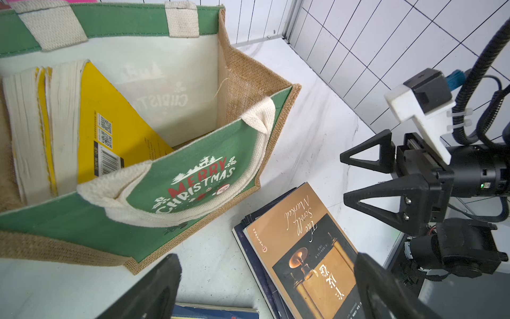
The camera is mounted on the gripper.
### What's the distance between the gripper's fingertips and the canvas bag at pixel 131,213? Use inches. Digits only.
4.0

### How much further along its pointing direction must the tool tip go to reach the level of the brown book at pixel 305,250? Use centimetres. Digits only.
12.9

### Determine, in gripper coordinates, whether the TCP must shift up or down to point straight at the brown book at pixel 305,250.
down

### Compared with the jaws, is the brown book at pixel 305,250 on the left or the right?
right

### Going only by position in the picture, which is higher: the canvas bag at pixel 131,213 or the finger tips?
the canvas bag at pixel 131,213

